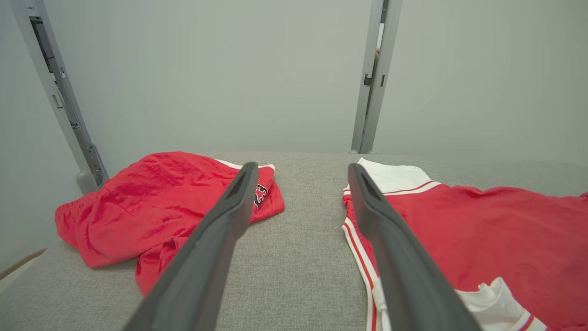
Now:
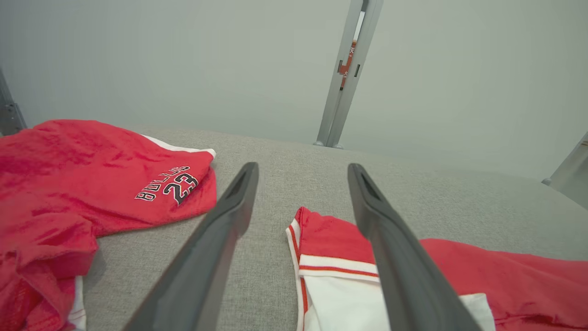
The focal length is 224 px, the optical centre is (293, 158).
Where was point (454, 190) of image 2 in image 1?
[491, 180]
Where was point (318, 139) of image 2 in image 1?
[352, 148]
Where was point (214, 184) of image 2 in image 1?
[279, 191]
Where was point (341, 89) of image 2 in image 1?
[368, 100]
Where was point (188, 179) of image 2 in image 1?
[260, 188]
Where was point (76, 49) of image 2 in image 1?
[140, 95]
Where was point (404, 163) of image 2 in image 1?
[439, 161]
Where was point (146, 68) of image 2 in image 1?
[198, 104]
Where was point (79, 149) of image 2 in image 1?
[173, 174]
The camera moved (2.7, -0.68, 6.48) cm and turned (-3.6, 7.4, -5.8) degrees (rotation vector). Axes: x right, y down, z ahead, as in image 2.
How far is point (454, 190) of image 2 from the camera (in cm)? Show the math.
In image 1: (491, 180)
Lens distortion: too large to triangulate
Estimated depth ≈ 38.2 cm
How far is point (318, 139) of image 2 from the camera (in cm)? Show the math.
In image 1: (352, 148)
Lens distortion: small
With the camera's turn undone = (352, 148) rotated by (3.6, -7.4, 5.8) degrees = (324, 139)
Disparity in x = 324 - 318 = 6 px, too small to triangulate
Estimated depth ≈ 76.4 cm
